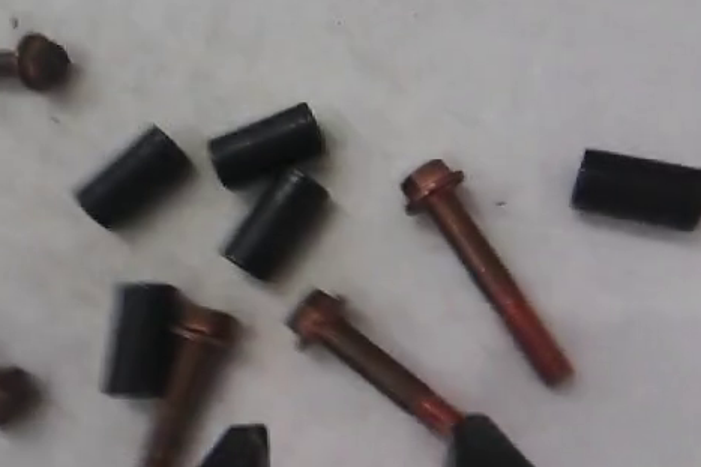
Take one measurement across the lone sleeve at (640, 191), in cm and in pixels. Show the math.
Real span: about 1.7 cm
Edge pixels: (635, 221), (647, 159)
Span in the image = sqrt((647 - 635)^2 + (221 - 159)^2) = 63 px
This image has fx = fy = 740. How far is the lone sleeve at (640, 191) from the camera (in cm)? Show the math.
Depth = focal length * real span / span in the image = 740 * 1.7 / 63 = 20.0 cm
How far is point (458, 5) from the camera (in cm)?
23.0
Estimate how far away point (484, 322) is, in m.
0.206
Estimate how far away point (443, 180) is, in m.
0.205
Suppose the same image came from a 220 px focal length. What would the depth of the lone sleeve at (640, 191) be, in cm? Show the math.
Depth = focal length * real span / span in the image = 220 * 1.7 / 63 = 5.9 cm
